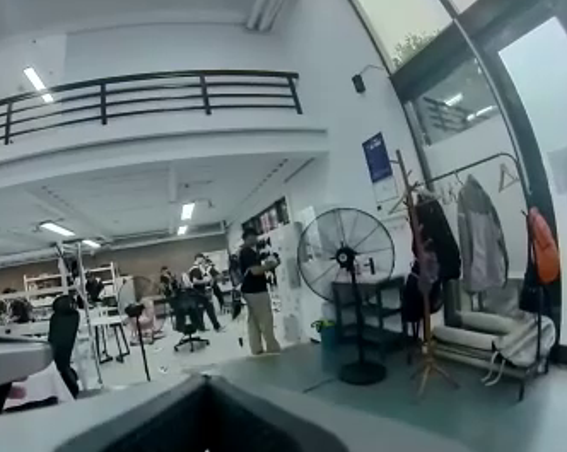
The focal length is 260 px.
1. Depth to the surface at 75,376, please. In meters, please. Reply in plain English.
The surface at 75,376 appears at a camera distance of 1.26 meters.
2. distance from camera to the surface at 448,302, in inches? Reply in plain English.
The distance from the camera to the surface at 448,302 is 94 inches.
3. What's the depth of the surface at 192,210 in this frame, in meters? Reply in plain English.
The distance between the lens and the surface at 192,210 is 4.36 meters.
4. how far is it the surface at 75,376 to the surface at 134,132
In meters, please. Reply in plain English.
Measured point to point, the surface at 75,376 and the surface at 134,132 are 2.34 meters apart.
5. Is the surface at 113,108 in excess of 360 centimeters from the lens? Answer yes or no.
no
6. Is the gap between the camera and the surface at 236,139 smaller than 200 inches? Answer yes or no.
yes
